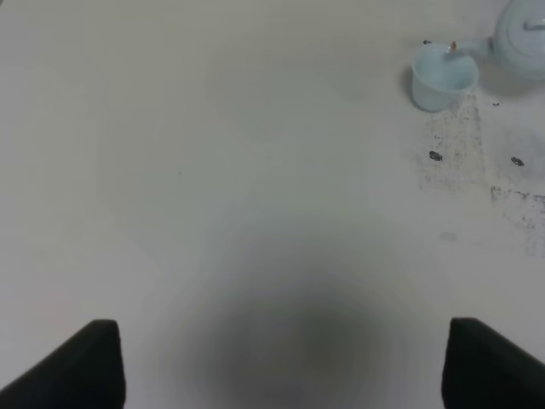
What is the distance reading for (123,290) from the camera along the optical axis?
362 millimetres

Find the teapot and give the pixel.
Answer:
(521, 39)

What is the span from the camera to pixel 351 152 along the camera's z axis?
0.45 m

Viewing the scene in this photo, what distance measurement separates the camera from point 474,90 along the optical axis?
0.50m

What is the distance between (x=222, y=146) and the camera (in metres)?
0.44

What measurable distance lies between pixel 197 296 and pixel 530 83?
1.276ft

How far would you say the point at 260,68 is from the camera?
1.617 feet

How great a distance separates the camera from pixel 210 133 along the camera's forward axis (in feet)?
1.46

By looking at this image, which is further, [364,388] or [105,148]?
[105,148]

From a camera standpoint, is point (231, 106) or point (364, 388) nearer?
point (364, 388)

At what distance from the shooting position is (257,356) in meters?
0.35

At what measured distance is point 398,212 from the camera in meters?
0.42

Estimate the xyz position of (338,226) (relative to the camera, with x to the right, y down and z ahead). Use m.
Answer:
(0.048, 0.015, 0.406)

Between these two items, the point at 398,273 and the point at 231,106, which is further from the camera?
the point at 231,106

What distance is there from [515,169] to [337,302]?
0.689 ft

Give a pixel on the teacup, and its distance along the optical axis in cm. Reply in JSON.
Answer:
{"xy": [441, 75], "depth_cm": 47.8}

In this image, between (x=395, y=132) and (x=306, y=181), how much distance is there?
101 mm

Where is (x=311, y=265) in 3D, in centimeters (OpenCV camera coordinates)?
(2.5, 4.3, 38.6)

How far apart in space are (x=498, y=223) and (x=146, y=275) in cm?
27.9
